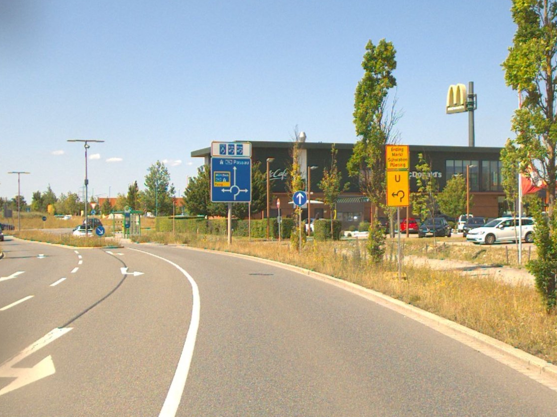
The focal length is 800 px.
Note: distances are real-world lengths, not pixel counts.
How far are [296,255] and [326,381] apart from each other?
71.3ft

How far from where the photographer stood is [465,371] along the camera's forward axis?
837cm

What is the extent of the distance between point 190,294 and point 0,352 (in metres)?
7.87

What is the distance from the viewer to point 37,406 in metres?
6.63

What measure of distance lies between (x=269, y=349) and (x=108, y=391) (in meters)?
2.85

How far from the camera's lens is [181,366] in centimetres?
844

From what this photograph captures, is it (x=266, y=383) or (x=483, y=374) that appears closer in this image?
(x=266, y=383)

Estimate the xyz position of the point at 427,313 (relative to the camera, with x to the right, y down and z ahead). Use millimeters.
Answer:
(2433, 1638, 13023)

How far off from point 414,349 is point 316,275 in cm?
1366

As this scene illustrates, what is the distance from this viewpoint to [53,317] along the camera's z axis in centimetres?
1307

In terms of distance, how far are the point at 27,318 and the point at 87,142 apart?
44499mm

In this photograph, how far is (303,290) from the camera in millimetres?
18609

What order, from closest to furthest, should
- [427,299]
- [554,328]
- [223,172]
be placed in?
[554,328]
[427,299]
[223,172]

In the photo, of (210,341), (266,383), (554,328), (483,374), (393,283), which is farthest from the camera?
(393,283)

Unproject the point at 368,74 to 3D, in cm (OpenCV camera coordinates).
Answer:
(250, -357, 2232)

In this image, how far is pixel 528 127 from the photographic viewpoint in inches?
462

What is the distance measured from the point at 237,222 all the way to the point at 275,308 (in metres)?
55.3

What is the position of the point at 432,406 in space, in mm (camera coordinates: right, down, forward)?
(1312, 1610, 6782)

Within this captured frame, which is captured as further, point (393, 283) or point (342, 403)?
point (393, 283)

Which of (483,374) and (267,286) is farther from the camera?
(267,286)

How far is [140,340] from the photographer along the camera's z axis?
1041 centimetres

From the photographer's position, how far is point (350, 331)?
449 inches

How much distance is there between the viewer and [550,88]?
463 inches
